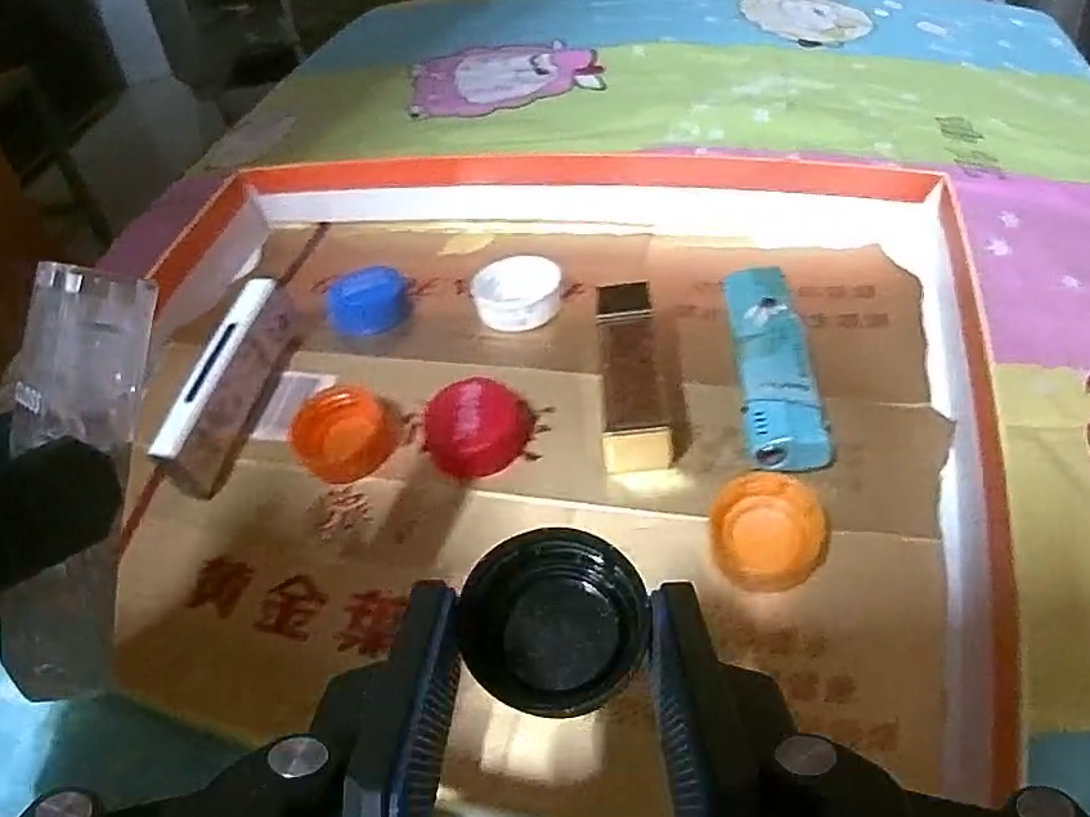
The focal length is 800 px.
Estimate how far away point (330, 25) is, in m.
1.823
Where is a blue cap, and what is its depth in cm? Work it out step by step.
Position in the image: (369, 299)
Endpoints: (327, 306), (408, 296)
Span in the image = √((408 - 327)² + (306 - 296)²) = 82 px
True span ≈ 3.0 cm
Depth = focal length · true span / span in the image = 800 · 3.0 / 82 = 29.3 cm
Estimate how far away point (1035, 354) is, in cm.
23.7
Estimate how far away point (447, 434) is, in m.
0.227
